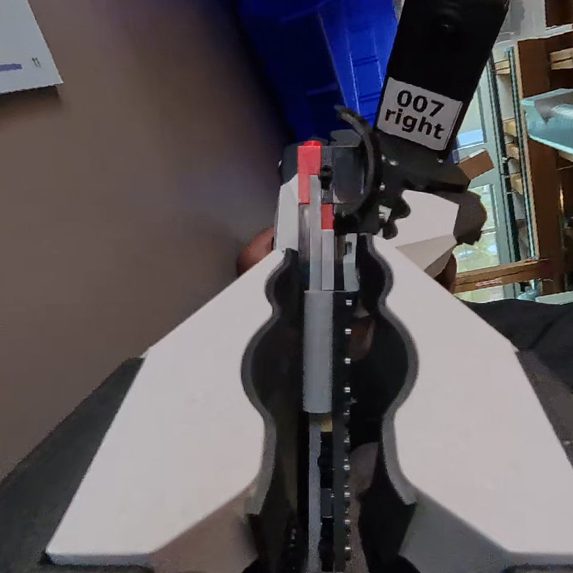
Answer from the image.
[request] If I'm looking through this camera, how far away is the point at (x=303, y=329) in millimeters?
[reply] about 139 mm
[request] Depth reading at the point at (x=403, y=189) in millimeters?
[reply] about 247 mm
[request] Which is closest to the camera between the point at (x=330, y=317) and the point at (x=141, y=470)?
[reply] the point at (x=141, y=470)
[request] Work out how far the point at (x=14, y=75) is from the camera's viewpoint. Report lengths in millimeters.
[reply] about 132 mm
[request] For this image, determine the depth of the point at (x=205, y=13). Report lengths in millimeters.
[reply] about 288 mm
